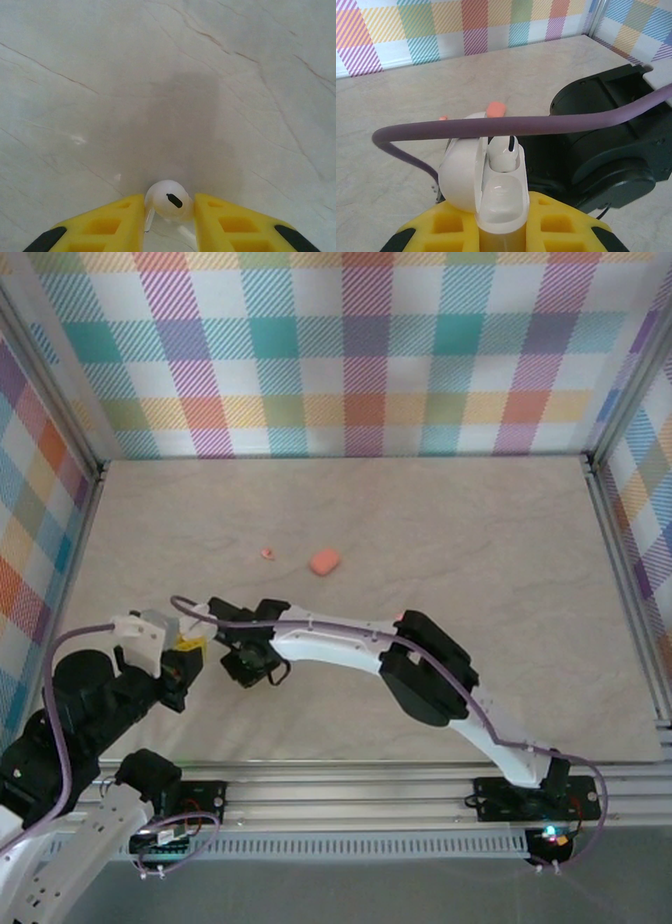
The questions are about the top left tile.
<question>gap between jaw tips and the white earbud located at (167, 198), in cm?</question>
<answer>0.7 cm.</answer>
